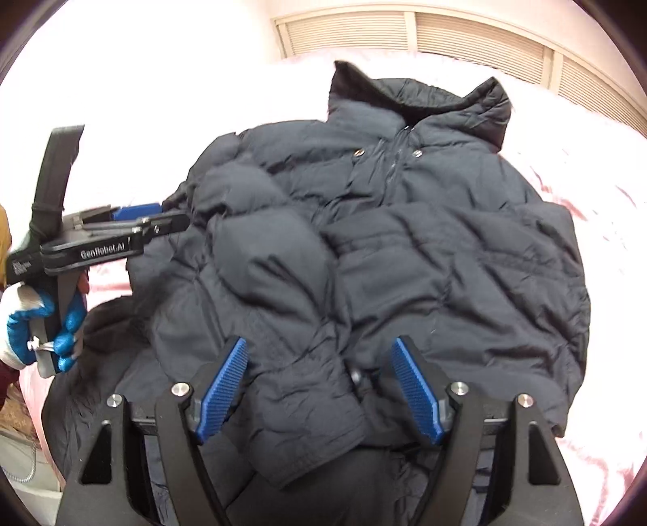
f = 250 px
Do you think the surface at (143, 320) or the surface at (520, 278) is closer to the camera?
surface at (520, 278)

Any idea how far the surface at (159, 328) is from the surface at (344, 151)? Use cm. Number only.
28.7

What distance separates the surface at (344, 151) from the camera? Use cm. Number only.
29.0

